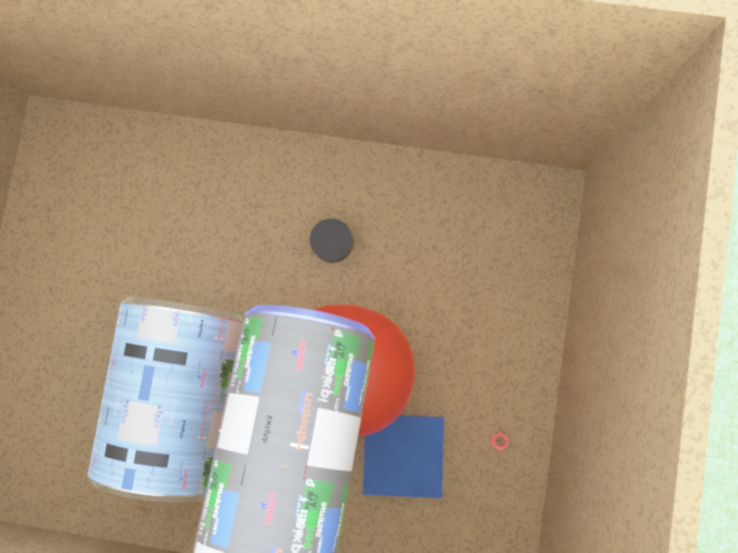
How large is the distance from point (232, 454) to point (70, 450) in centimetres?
20.3

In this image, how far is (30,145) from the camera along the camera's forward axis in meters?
0.51

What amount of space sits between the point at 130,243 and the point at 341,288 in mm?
145

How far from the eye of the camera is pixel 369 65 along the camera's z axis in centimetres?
37.0

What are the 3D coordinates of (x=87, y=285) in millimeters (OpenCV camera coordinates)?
(-188, 6, 497)

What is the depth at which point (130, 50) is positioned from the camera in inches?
15.73

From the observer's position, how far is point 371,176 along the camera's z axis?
49.5cm

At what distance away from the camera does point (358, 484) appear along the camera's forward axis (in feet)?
1.55

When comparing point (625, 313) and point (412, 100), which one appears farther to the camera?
point (412, 100)

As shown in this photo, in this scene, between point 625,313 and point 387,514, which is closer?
point 625,313

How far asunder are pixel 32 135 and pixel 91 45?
13.9 cm

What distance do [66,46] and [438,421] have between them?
1.011 feet

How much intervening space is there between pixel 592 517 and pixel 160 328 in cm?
24.6

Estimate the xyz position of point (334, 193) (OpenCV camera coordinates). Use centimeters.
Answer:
(-2.3, -5.6, 49.5)

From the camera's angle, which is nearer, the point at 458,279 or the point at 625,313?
the point at 625,313

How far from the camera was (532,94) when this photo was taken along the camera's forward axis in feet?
1.23

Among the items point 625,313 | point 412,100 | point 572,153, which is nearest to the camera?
point 625,313

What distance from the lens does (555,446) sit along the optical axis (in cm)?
45.6

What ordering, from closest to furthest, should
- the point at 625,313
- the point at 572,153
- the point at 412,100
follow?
1. the point at 625,313
2. the point at 412,100
3. the point at 572,153

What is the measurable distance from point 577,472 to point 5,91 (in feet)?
1.39

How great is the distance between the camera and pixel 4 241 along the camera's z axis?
0.50 m

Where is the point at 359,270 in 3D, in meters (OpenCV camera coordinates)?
(-0.006, -0.004, 0.488)

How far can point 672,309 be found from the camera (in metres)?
0.28
